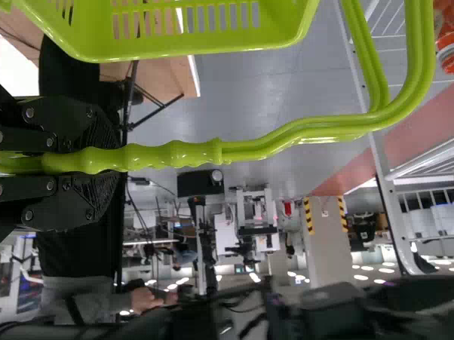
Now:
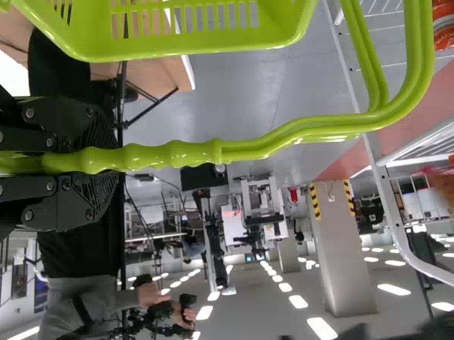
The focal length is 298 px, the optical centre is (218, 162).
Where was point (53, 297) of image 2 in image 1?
[47, 296]
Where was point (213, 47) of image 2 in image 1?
moved
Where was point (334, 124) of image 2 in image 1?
moved
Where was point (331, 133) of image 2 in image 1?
moved
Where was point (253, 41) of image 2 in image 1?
moved
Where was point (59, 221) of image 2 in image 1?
on the gripper
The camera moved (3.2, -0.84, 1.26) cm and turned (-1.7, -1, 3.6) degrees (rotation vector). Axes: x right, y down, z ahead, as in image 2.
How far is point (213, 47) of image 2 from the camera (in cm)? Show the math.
Same point in image 1: it moved, so can't triangulate
Estimated depth ≈ 35.1 cm
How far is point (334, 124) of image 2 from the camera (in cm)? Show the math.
Same point in image 1: it moved, so can't triangulate
Estimated depth ≈ 17.8 cm
